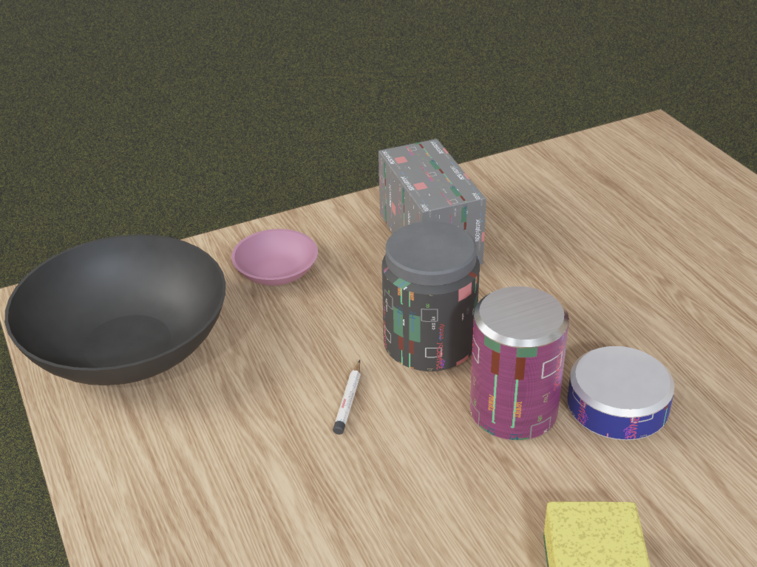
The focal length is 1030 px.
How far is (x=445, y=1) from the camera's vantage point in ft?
10.755

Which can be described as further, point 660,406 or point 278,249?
point 278,249

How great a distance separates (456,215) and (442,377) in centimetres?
17.0

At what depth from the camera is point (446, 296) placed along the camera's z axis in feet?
2.806

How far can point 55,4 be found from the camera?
333.1 cm

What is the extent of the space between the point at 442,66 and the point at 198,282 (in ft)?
6.776

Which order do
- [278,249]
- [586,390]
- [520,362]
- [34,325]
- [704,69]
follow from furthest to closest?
[704,69] > [278,249] > [34,325] > [586,390] > [520,362]

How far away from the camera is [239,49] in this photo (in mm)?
3029

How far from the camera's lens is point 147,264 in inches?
39.13

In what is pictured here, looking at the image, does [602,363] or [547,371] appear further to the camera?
[602,363]

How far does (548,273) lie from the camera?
1023 mm

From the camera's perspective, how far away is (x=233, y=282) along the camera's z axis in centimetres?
102.2

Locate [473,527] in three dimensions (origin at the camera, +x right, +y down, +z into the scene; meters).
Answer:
(0.072, 0.184, 0.775)

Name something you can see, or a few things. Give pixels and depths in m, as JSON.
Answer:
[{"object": "can", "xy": [517, 362], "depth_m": 0.787}, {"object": "pencil", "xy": [347, 400], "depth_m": 0.874}]

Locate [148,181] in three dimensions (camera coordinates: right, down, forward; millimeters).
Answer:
(-551, -243, 2457)

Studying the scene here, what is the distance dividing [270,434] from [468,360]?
0.192 meters

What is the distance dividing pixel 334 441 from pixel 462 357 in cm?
14.2

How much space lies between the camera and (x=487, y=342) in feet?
2.595
